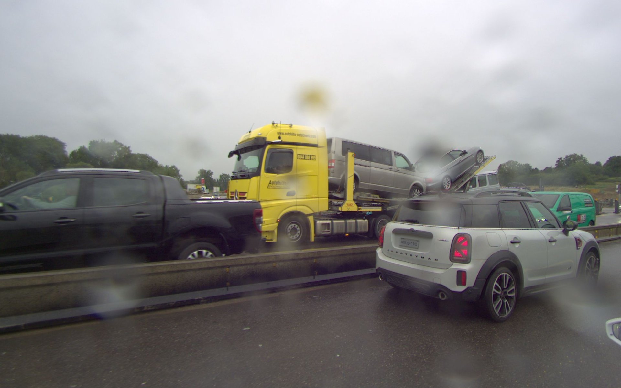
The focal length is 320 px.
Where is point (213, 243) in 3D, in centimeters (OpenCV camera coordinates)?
(-170, 77, 544)

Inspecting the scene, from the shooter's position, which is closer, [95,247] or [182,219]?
[95,247]

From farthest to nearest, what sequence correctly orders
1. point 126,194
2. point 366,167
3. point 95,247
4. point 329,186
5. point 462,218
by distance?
point 366,167
point 329,186
point 126,194
point 95,247
point 462,218

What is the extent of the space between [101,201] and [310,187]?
6070 millimetres

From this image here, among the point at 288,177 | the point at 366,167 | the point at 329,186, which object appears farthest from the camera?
the point at 366,167

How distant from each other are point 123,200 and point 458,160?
13.9m

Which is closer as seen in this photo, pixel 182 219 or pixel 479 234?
pixel 479 234

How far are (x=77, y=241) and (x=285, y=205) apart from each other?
5.73m

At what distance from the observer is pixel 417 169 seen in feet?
42.4

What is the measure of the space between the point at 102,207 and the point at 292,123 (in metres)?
5.95

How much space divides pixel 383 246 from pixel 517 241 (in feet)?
6.11

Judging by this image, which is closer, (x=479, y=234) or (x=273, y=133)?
(x=479, y=234)

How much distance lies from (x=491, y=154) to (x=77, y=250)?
16.9 m

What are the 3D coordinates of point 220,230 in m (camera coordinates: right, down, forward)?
(-1.60, 0.57, 5.54)

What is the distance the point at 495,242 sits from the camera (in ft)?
13.0

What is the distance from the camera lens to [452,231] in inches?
144

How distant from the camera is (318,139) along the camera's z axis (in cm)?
995

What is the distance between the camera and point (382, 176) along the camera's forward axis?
11.4m

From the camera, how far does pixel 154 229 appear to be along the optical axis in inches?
182

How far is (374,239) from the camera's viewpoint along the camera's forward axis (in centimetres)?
398

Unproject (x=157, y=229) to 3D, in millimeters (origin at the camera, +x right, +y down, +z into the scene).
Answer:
(-2274, 464, 4650)

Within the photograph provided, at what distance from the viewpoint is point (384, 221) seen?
3908 millimetres

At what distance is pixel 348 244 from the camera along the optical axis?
4.37 m
